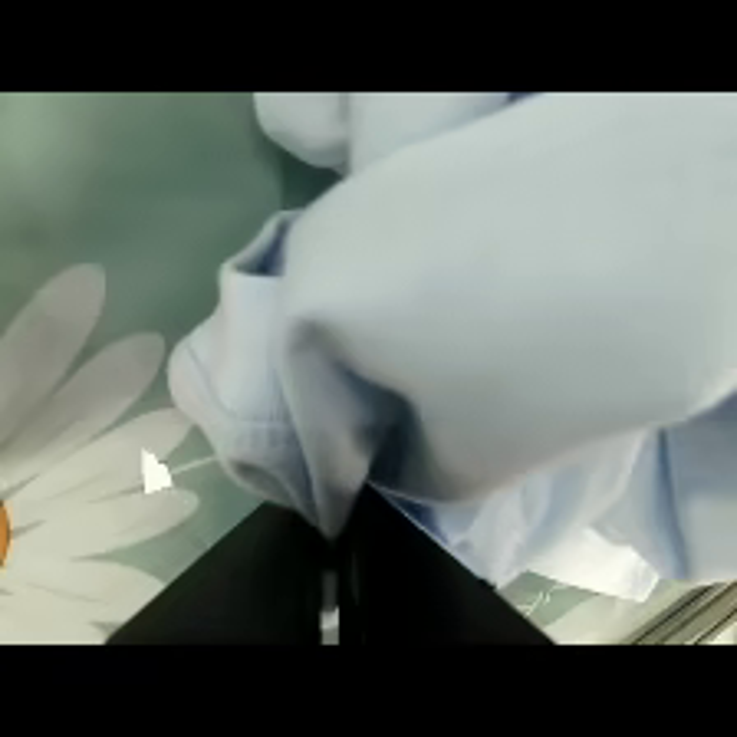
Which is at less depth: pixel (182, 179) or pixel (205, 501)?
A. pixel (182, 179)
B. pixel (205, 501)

A

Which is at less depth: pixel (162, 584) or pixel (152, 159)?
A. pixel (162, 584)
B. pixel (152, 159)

B

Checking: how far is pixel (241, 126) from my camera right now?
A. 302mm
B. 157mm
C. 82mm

B

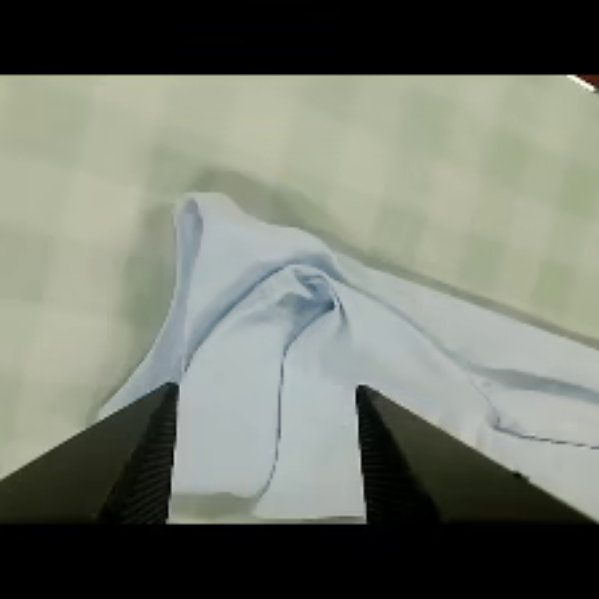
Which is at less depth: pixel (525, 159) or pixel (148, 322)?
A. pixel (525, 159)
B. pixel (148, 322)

B

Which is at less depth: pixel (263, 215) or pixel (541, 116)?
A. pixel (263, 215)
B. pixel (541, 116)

A

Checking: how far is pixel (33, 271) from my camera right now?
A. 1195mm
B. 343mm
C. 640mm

B

